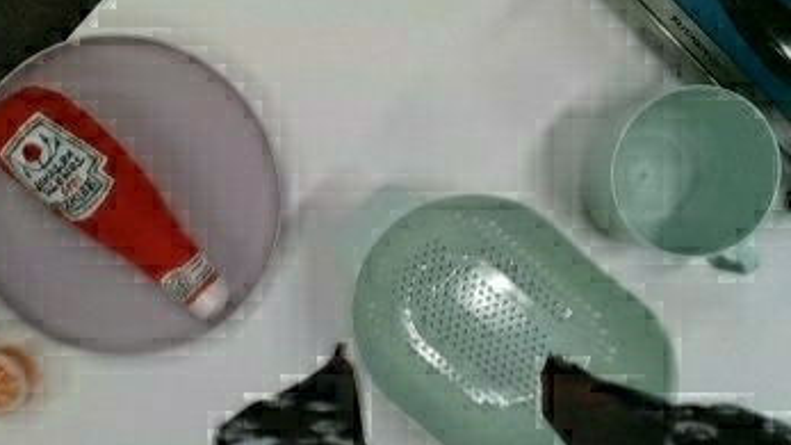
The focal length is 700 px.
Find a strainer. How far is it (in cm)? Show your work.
Pixel: (509, 334)
Edges: (424, 427), (578, 252)
Apparent size = √((578 - 424)² + (427 - 252)²) = 233 px
True size ≈ 17.6 cm
Depth = focal length · true size / apparent size = 700 · 17.6 / 233 = 52.9 cm
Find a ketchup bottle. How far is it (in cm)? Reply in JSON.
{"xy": [103, 201], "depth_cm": 50.7}
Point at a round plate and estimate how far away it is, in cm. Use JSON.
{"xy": [213, 138], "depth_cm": 56.3}
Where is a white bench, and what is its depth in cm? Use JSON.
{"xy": [416, 103], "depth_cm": 58.1}
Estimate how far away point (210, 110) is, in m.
0.564
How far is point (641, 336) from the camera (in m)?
0.523
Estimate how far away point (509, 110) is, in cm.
58.1
